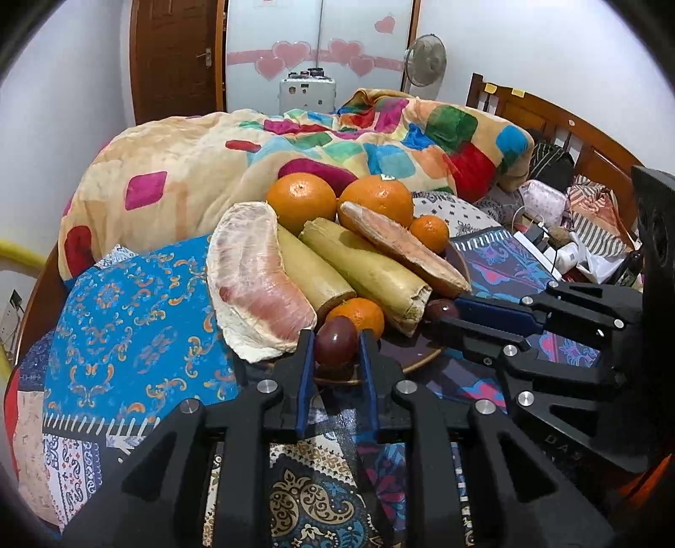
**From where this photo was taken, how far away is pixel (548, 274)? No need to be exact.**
Approximately 22 cm

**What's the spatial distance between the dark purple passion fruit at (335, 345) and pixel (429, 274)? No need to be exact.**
Approximately 8 cm

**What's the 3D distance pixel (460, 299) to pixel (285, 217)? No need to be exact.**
Approximately 14 cm

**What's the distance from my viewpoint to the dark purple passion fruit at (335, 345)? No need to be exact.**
Approximately 11 cm

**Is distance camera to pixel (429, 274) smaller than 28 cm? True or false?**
True

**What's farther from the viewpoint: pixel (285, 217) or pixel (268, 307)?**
Pixel (285, 217)

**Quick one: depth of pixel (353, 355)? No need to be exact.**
Approximately 11 cm

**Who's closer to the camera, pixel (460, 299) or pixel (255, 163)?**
Pixel (460, 299)

